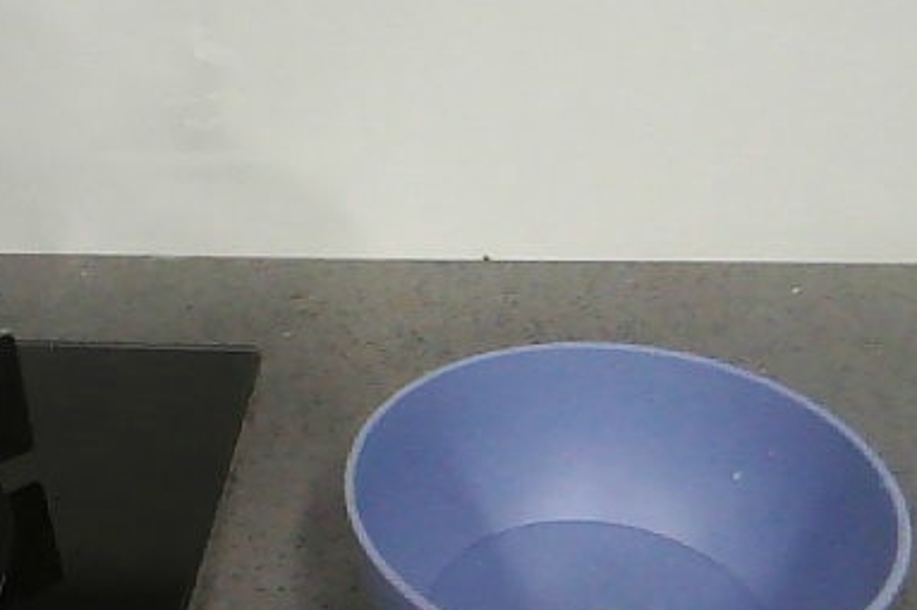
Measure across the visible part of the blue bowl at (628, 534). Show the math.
Real span ≈ 13.9 cm
Edges: (366, 566), (907, 520)
Apparent span = sqrt((907 - 366)^2 + (566 - 520)^2) = 543 px
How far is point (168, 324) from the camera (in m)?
0.557
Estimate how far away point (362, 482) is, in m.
0.339
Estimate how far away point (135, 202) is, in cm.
60.5
